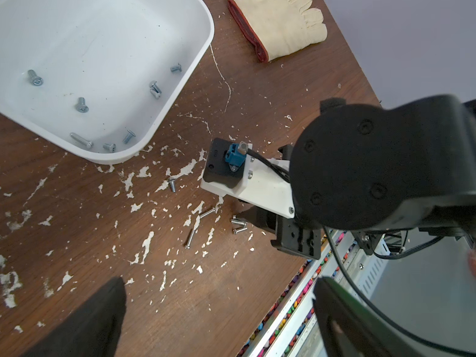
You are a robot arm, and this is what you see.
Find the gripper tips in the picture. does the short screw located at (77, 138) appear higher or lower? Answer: higher
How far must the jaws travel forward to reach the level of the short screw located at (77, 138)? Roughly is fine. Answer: roughly 16 cm
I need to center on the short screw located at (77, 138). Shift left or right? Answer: left
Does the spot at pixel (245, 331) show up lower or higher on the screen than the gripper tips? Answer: lower
